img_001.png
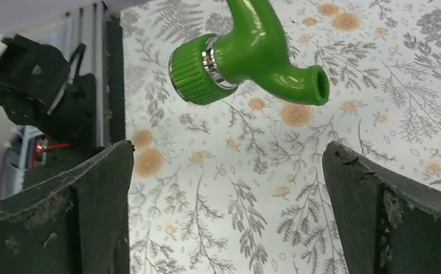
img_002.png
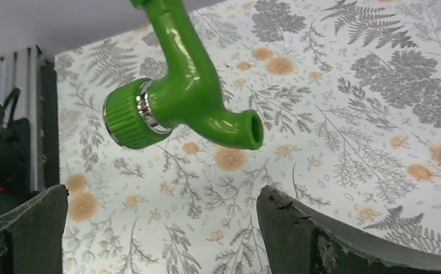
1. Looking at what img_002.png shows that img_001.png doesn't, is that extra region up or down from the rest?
up
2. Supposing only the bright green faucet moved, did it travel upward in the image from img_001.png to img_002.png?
no
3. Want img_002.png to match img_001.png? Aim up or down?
down
